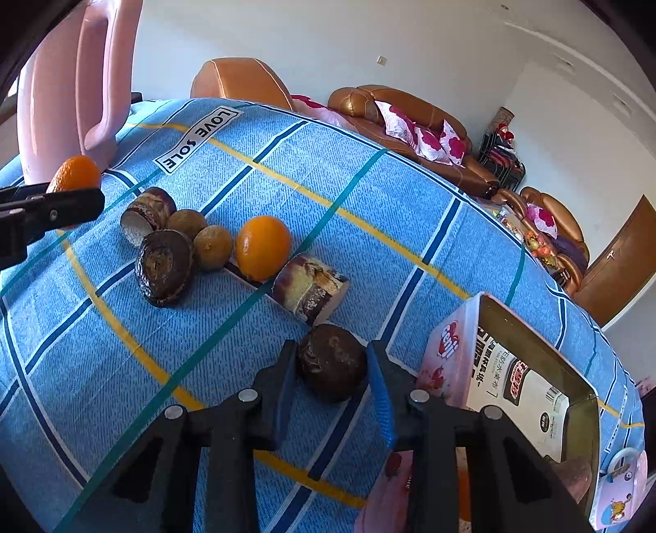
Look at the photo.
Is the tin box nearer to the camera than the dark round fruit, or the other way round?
the dark round fruit
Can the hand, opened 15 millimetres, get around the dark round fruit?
nope
